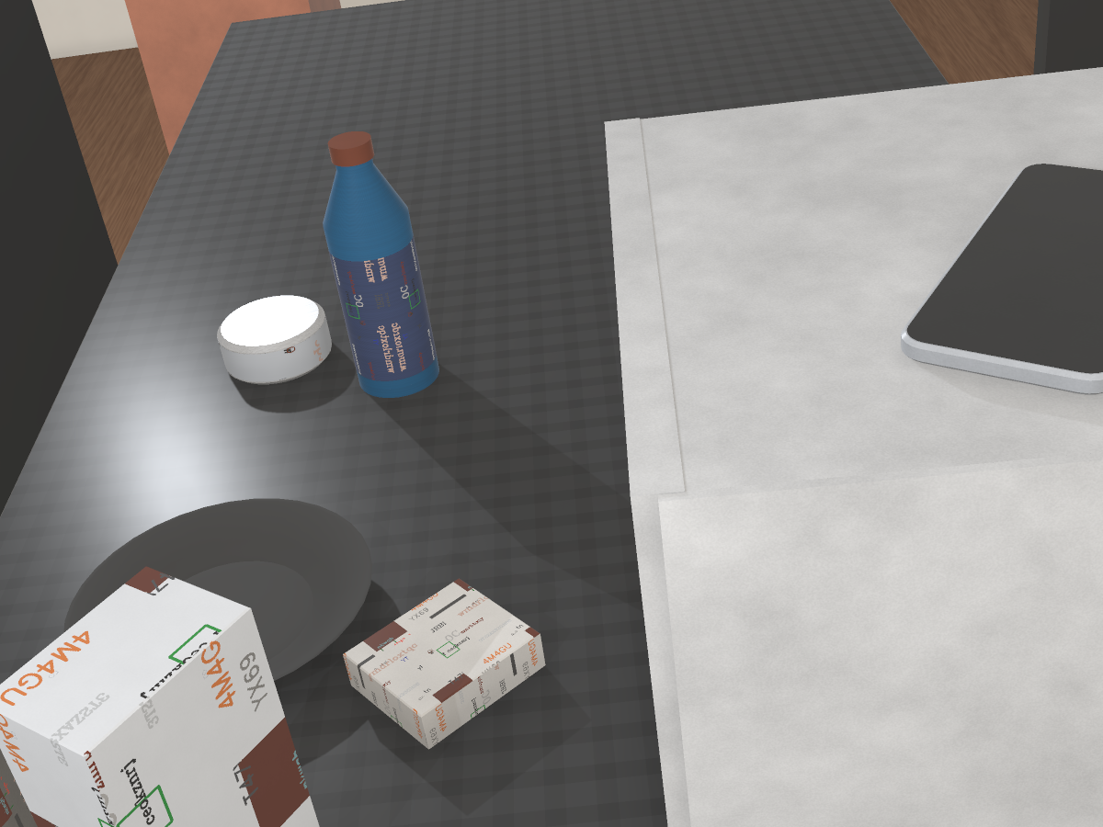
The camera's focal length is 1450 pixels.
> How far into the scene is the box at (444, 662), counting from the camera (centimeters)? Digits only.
79.7
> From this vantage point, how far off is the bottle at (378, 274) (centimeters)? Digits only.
102.1
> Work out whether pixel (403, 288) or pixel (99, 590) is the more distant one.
pixel (403, 288)
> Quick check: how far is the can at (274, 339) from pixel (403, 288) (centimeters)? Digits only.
12.9
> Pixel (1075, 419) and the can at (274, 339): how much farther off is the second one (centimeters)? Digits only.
63.9
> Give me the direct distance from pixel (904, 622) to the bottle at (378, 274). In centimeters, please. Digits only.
61.4
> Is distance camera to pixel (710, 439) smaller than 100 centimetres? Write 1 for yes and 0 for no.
1
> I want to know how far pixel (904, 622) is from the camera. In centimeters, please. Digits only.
48.1
